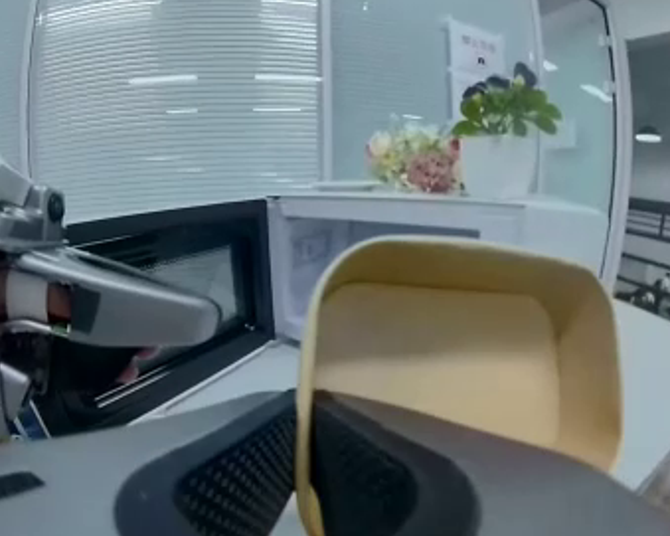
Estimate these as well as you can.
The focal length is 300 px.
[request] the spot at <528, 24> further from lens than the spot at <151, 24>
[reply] Yes.
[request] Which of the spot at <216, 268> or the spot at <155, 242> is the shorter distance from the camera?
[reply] The spot at <155, 242>.
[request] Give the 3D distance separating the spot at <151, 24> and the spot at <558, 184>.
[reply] Approximately 2.100 meters.
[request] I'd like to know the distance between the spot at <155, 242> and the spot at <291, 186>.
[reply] Approximately 0.758 meters.
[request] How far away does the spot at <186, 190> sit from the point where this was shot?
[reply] Approximately 0.909 meters.
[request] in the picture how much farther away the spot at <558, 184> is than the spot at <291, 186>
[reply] Approximately 0.473 meters.
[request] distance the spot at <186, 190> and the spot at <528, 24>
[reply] Approximately 1.800 meters.
